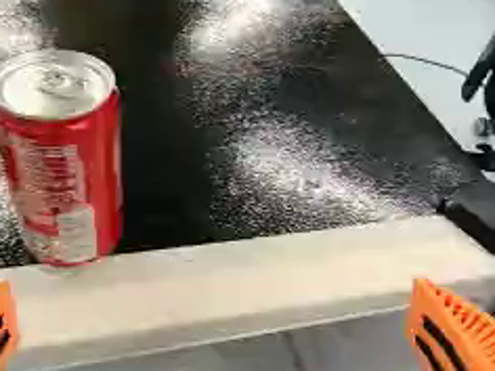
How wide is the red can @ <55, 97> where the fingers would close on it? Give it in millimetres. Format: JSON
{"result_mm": 50}
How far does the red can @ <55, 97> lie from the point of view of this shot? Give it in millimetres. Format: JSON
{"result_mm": 213}
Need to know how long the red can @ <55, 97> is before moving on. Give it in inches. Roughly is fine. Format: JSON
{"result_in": 4}
